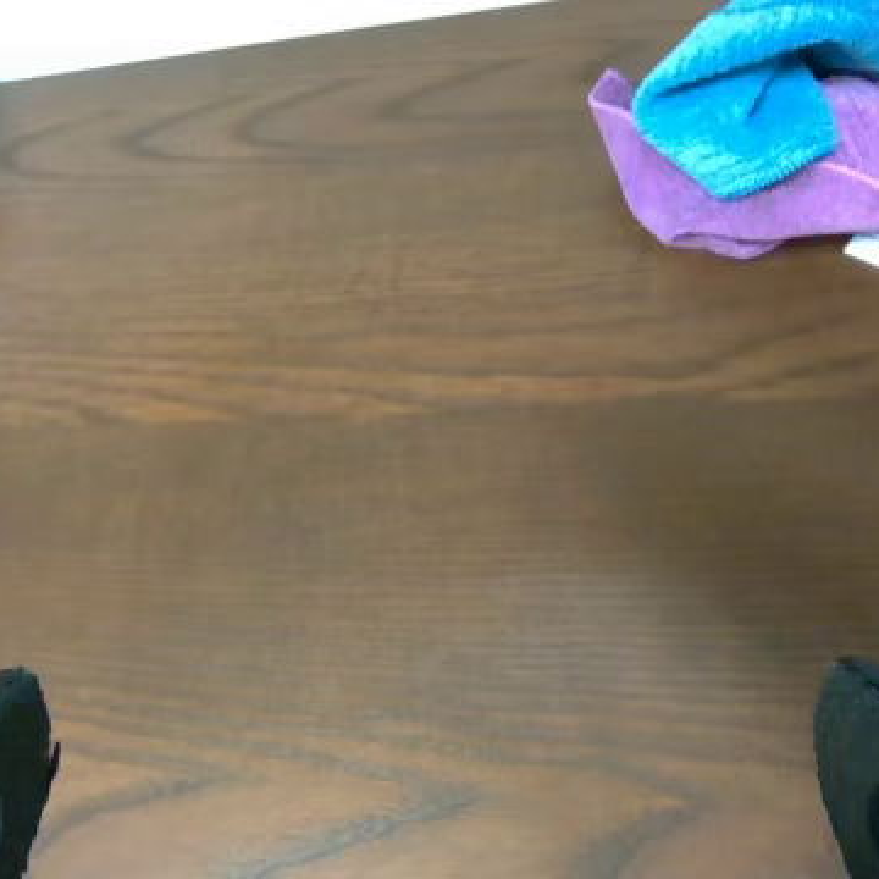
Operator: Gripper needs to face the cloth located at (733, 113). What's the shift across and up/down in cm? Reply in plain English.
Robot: Move the gripper 14.9 cm right and 5.5 cm up.
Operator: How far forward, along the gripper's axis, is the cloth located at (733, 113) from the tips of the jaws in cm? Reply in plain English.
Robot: About 33.4 cm, forward only.
